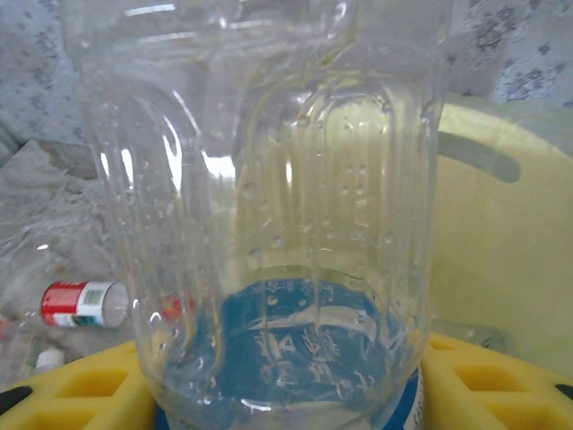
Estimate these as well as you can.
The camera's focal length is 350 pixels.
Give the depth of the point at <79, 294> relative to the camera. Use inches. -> 18.7 inches
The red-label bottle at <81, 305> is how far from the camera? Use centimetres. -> 46.7 centimetres
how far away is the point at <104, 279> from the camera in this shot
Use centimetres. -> 55.7 centimetres
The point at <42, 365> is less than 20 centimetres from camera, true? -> No
